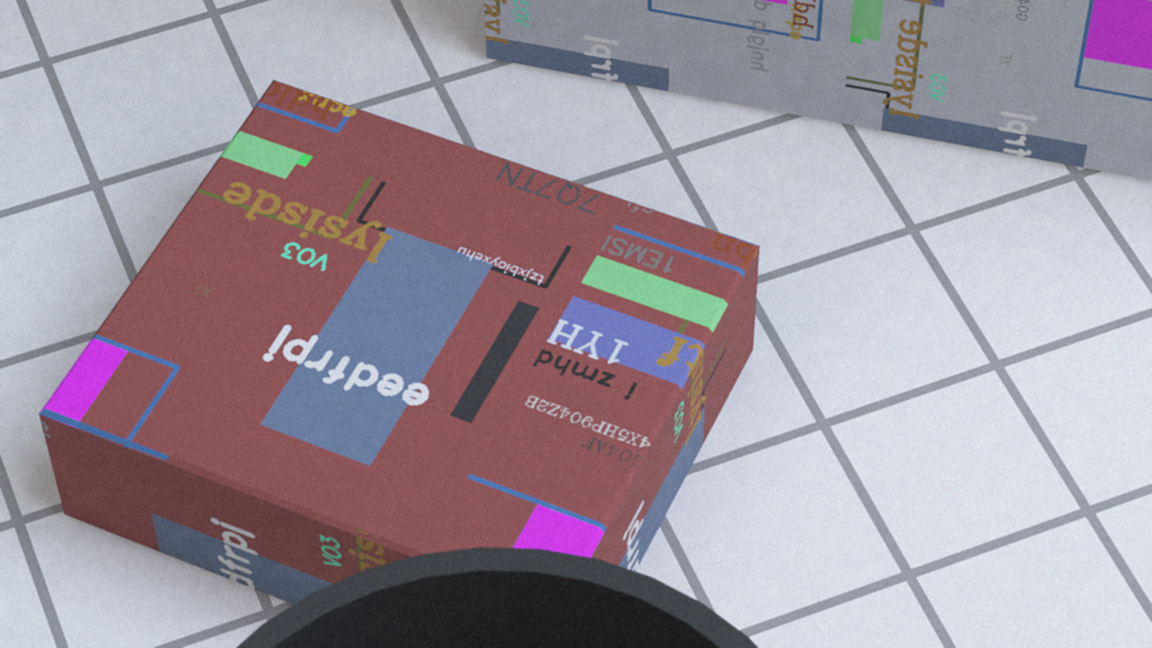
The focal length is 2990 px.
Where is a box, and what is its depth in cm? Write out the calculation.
Position in the image: (397, 359)
Edges: (127, 288), (683, 478)
Apparent size = √((683 − 127)² + (478 − 288)²) = 588 px
Physical size ≈ 8.9 cm
Distance from the camera = focal length × physical size ÷ apparent size = 2990 × 8.9 ÷ 588 = 45.3 cm
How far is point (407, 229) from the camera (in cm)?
45.7
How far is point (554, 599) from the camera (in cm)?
32.4
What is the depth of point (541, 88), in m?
0.512
